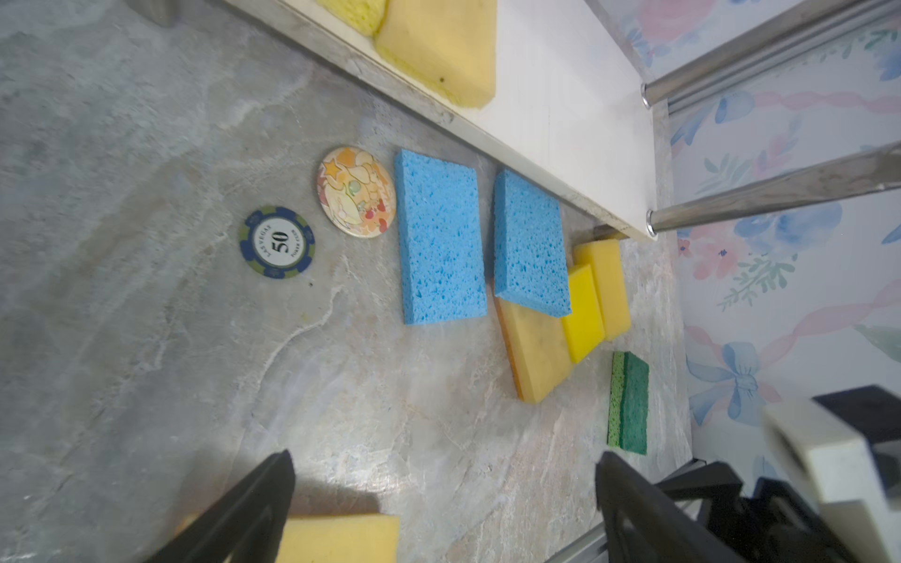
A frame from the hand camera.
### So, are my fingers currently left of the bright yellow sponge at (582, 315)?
Yes

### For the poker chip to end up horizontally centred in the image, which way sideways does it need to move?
Right

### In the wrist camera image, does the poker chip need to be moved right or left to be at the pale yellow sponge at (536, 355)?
Right

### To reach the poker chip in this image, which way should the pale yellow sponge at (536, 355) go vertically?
Up

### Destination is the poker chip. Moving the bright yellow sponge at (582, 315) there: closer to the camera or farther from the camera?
Closer

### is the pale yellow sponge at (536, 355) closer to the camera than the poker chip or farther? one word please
Farther

